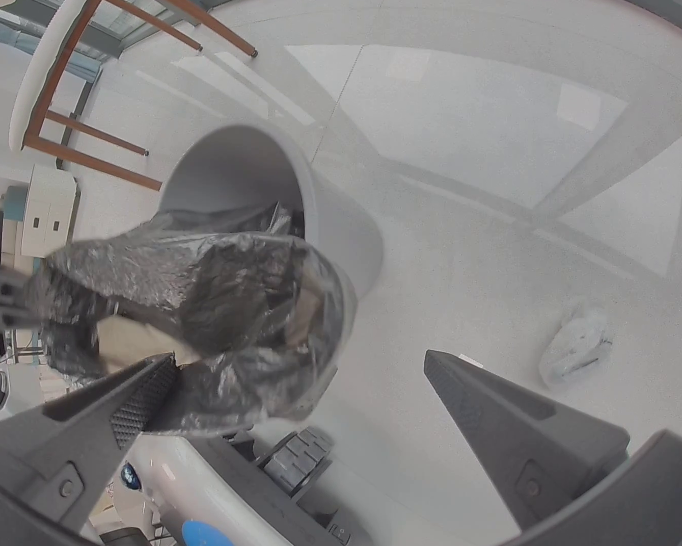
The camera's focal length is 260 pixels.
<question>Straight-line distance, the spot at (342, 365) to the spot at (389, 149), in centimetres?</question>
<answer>About 34.1 centimetres</answer>
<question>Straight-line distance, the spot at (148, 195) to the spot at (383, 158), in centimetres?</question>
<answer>About 76.8 centimetres</answer>
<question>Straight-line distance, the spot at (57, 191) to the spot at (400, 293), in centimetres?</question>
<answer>About 205.0 centimetres</answer>
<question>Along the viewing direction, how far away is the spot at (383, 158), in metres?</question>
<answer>About 0.383 metres</answer>
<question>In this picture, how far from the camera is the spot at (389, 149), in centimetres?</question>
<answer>About 37.8 centimetres</answer>
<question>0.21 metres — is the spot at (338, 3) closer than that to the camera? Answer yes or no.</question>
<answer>No</answer>
